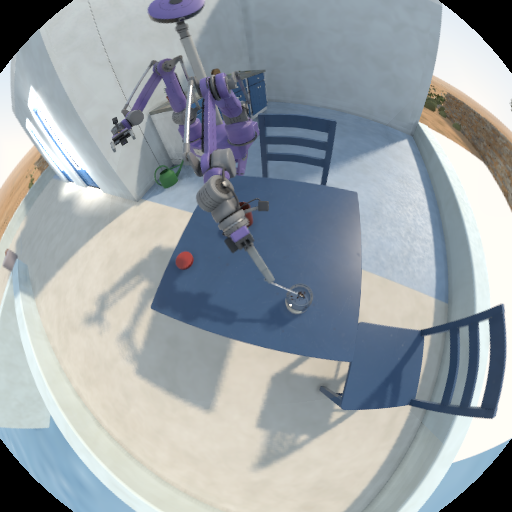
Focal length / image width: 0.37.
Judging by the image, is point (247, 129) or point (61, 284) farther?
point (61, 284)

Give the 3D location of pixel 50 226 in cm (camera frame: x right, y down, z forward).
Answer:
(-462.3, -66.4, 240.0)

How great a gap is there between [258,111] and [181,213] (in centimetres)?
246.4

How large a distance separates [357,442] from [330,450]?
0.202m

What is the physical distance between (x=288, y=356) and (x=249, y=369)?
27.3 cm

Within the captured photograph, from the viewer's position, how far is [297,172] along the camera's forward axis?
1915mm

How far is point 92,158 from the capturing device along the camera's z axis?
1477mm

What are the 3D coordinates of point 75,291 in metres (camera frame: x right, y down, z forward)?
(-2.198, 0.432, 1.531)

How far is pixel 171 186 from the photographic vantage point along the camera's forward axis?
2.058m

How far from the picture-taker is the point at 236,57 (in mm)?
2142

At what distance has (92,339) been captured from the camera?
125.3cm

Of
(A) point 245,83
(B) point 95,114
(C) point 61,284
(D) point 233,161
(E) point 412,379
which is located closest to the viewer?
(D) point 233,161

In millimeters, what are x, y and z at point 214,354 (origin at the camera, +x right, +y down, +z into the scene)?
(-287, 681, 1168)

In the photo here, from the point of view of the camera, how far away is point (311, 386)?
998 mm

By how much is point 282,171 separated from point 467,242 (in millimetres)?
2083

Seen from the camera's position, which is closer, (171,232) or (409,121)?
(171,232)

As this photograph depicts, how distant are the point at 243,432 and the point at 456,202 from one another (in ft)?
9.382

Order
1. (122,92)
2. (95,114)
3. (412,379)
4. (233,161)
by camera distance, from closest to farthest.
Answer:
(233,161) < (412,379) < (95,114) < (122,92)

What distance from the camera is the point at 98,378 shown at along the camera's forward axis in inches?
42.01

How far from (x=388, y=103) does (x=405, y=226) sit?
113.93 inches

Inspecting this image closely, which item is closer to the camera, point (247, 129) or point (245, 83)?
point (247, 129)

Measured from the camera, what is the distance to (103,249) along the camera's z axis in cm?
175.2

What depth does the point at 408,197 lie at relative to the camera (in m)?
1.630
